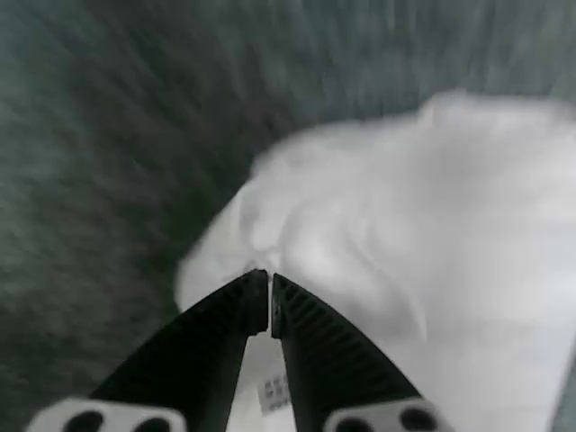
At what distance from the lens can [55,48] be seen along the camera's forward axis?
13.0 centimetres

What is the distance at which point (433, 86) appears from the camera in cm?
14.7

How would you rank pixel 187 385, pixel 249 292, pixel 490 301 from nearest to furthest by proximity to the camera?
1. pixel 187 385
2. pixel 249 292
3. pixel 490 301

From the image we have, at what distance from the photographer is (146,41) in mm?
133

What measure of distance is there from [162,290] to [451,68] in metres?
0.136

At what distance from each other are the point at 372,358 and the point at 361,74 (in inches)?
3.82

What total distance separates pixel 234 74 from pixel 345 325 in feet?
0.296

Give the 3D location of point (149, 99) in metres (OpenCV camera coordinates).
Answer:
(-0.050, -0.040, 0.138)

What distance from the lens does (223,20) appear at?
133 mm

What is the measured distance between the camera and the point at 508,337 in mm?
178

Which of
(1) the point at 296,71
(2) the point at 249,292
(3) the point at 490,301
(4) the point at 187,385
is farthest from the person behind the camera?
(3) the point at 490,301

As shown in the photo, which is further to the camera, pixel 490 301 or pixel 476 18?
pixel 490 301

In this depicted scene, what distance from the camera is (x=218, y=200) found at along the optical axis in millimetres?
151

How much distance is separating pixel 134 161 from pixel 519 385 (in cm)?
19.1

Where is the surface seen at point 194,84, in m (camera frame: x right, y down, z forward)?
(-0.035, -0.045, 0.138)

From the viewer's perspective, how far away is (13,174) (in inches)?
5.46

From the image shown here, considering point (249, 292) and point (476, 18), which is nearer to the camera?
point (249, 292)

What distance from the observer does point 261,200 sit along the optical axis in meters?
0.145

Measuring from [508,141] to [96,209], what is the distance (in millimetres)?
156

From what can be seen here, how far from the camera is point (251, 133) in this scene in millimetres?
145

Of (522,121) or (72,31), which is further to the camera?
(522,121)

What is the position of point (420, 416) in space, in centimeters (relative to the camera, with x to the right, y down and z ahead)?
(2.3, 3.6, 7.4)

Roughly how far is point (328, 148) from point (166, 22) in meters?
0.068
